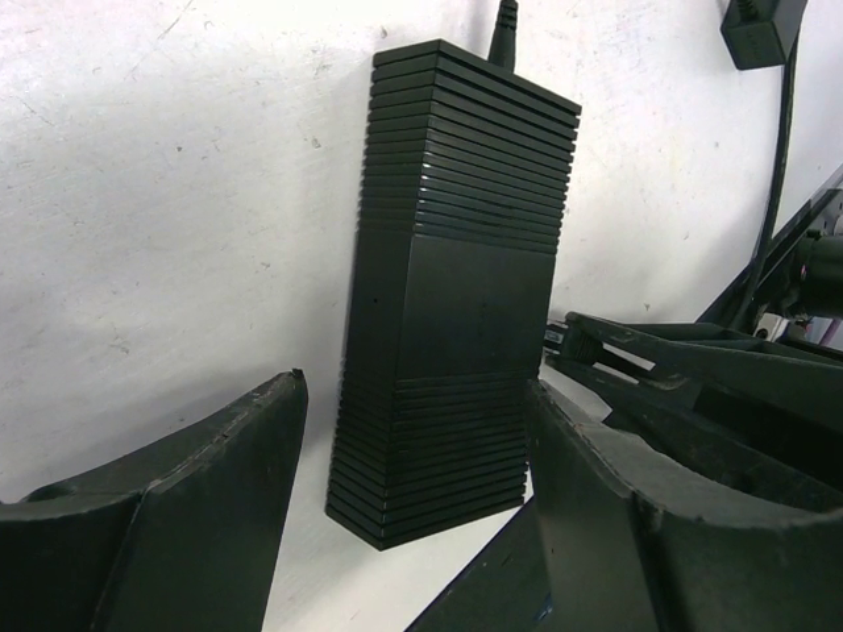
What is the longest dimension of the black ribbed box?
13.7cm
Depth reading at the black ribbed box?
15.6cm
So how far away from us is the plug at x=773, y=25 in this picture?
28.5cm
